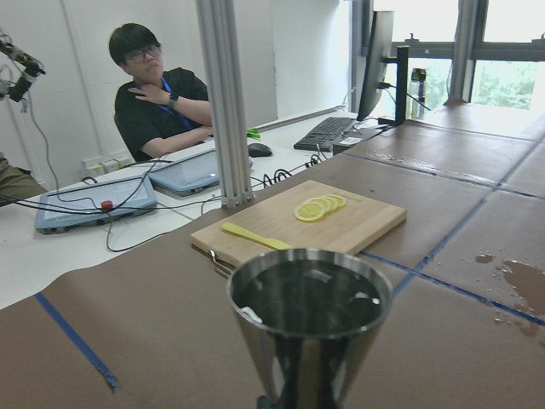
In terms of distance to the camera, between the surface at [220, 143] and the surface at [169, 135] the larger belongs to the surface at [169, 135].
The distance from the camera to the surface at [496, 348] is 45 centimetres.
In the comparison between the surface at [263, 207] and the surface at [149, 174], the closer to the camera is the surface at [263, 207].
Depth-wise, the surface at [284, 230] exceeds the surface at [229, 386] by 26 centimetres.
